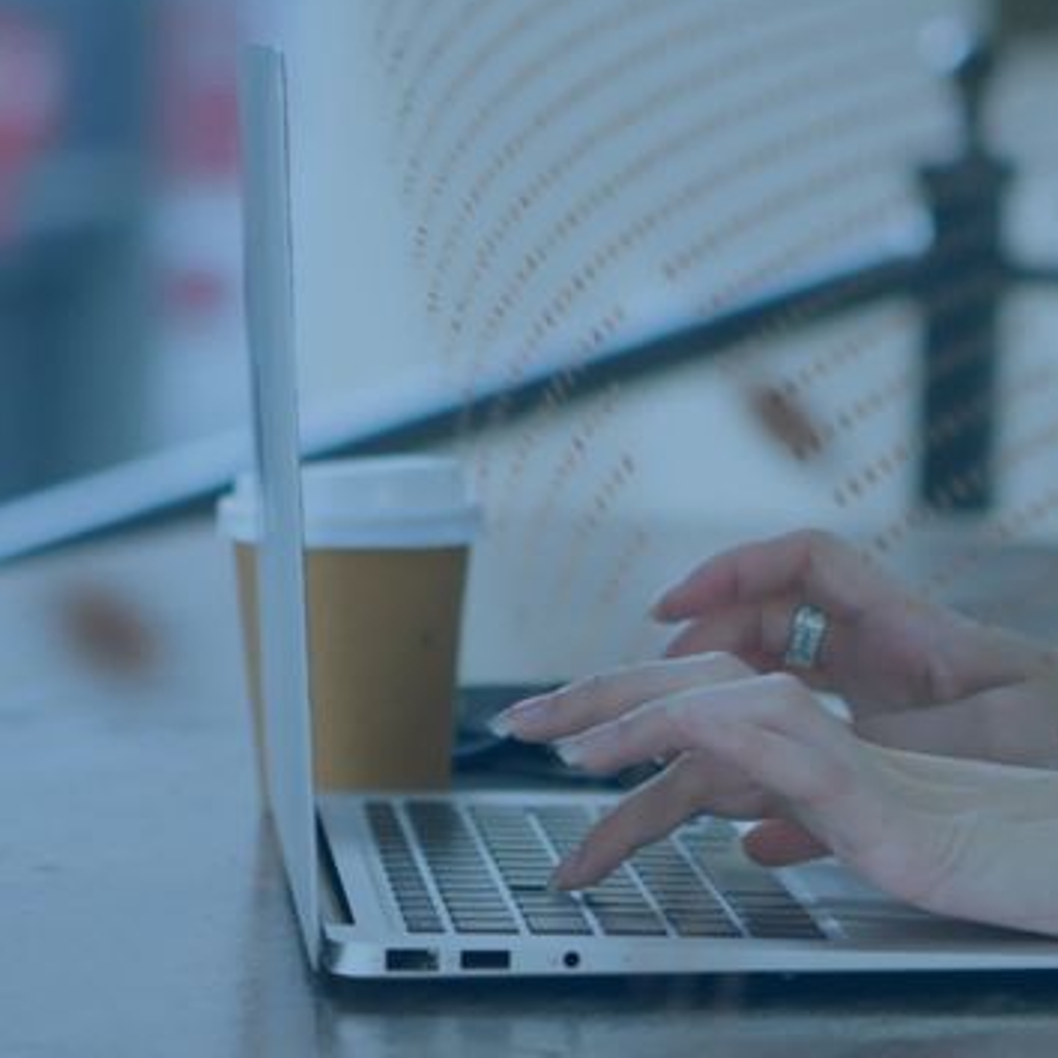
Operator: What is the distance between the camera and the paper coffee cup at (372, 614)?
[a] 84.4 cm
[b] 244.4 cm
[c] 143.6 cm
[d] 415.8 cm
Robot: [c] 143.6 cm
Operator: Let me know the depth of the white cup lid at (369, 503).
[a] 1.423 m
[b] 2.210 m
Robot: [a] 1.423 m
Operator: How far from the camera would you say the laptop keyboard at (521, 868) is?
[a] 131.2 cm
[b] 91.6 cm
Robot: [a] 131.2 cm
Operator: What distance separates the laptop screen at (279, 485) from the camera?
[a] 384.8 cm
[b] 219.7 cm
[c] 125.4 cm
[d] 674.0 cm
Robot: [c] 125.4 cm
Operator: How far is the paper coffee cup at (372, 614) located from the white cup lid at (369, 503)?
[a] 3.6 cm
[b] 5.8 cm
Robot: [a] 3.6 cm
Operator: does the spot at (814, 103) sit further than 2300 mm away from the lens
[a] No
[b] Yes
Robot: [a] No
